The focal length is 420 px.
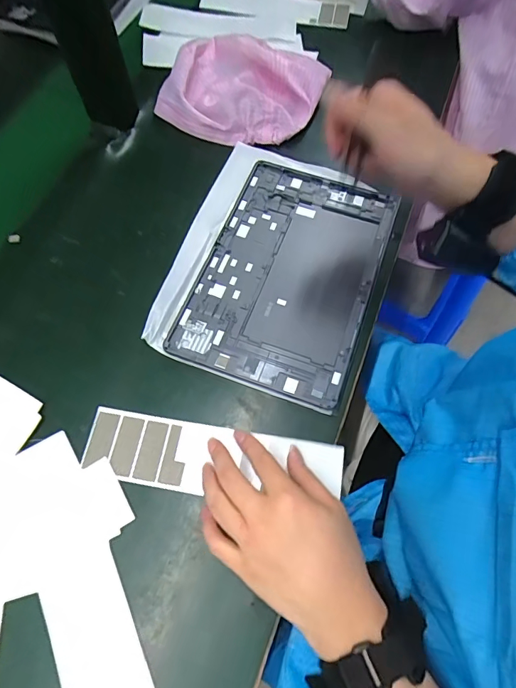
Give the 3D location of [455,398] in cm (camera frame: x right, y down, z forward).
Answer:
(15.6, 4.3, 33.3)

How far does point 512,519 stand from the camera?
8.87 inches

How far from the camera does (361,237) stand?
459mm

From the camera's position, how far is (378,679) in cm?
25.2

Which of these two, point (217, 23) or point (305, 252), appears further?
point (217, 23)

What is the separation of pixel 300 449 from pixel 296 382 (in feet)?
0.197

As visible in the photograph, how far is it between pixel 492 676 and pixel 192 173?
507 millimetres

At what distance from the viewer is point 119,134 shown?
1.675 ft

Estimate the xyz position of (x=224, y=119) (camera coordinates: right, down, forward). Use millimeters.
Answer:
(-39, -266, 500)

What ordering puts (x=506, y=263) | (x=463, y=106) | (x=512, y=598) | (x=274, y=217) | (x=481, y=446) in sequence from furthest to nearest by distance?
1. (x=463, y=106)
2. (x=274, y=217)
3. (x=506, y=263)
4. (x=481, y=446)
5. (x=512, y=598)

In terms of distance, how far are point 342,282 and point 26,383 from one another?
0.357 m

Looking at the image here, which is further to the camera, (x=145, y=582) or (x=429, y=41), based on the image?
(x=429, y=41)

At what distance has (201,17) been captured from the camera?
642 mm

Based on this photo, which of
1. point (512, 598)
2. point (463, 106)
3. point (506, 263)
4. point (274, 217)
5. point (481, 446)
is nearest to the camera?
point (512, 598)

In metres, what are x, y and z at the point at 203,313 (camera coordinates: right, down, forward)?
(-0.053, -0.030, 0.415)

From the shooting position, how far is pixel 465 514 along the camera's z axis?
0.920 ft

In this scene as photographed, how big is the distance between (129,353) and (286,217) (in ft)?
0.732

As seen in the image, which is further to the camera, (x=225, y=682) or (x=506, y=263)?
(x=506, y=263)

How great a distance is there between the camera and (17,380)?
0.384 meters

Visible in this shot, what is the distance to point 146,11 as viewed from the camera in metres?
0.654

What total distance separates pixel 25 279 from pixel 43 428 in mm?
166

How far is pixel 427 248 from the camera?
1.133 feet

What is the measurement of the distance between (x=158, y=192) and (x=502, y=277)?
37.1 cm
